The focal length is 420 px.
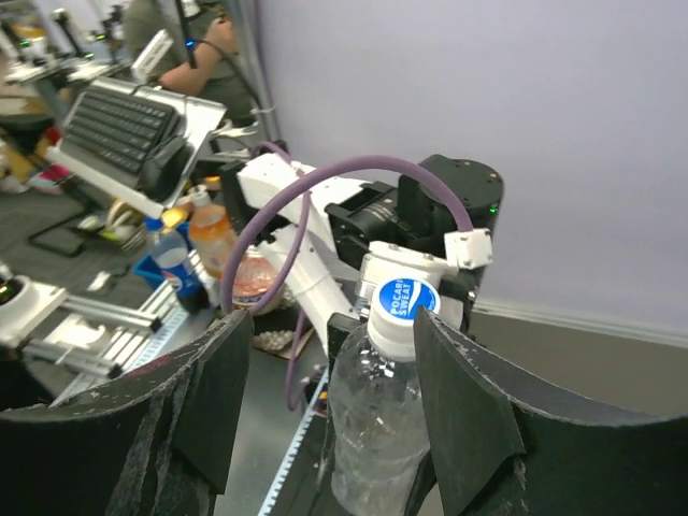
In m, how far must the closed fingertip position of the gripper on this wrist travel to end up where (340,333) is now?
0.12

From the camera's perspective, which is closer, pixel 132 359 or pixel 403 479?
pixel 403 479

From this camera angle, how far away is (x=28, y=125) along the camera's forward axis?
2.23m

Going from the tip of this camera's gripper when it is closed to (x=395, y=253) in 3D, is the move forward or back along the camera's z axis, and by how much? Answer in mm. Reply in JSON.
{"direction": "forward", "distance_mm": 78}

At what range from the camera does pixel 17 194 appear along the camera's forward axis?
3.12 meters

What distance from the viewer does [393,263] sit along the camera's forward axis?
21.9cm

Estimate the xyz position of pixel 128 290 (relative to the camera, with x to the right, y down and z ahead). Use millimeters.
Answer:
(-1088, 148, 2116)

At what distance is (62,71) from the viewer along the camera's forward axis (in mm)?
2550

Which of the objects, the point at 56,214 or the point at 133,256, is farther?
the point at 56,214

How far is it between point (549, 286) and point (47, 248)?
2753mm

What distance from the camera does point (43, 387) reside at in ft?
3.17

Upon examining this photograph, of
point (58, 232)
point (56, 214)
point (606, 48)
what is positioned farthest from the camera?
point (56, 214)

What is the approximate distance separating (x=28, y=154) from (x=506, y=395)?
2909 mm

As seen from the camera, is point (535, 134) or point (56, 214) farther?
point (56, 214)

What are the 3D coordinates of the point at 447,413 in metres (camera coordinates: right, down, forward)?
(0.026, 0.038, 0.105)

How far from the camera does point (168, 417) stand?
7.5 centimetres

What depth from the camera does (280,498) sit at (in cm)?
59.2

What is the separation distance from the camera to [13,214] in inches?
113.80

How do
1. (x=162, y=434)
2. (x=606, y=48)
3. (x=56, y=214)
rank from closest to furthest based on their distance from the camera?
(x=162, y=434), (x=606, y=48), (x=56, y=214)

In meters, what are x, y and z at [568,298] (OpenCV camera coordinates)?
(0.427, 0.070, 0.796)

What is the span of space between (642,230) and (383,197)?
51.0cm

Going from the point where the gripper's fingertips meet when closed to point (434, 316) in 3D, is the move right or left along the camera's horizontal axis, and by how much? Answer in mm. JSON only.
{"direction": "right", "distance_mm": 33}

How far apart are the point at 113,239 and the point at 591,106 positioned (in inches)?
95.30

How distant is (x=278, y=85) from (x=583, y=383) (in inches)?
27.60

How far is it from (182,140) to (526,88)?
1.650 ft

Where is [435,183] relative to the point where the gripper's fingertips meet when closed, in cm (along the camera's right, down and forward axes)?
(5.0, -5.9, 6.3)

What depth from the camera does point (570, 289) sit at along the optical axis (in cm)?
78.1
